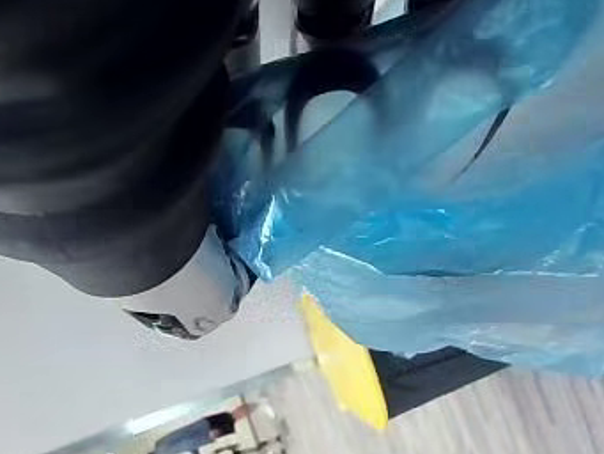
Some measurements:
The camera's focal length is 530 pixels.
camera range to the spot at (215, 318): 12.8 centimeters.
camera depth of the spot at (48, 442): 131.9 centimeters.
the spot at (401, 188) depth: 10.7 centimeters.
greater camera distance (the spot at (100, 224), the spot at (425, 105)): The spot at (425, 105).
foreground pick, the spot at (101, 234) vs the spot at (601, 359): The spot at (101, 234).
